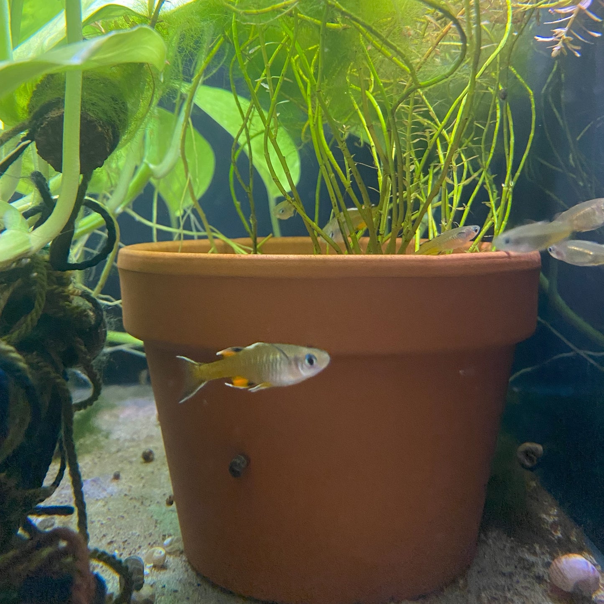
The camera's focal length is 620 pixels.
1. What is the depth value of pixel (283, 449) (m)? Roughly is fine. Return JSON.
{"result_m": 0.15}
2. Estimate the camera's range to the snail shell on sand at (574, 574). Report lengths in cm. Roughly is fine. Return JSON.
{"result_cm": 16}
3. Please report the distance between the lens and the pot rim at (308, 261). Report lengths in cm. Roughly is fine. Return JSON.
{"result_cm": 14}
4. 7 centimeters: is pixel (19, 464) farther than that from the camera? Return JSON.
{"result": true}
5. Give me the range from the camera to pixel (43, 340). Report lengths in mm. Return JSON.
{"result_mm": 154}
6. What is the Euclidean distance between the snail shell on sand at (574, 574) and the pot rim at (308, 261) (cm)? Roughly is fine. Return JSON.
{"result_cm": 11}
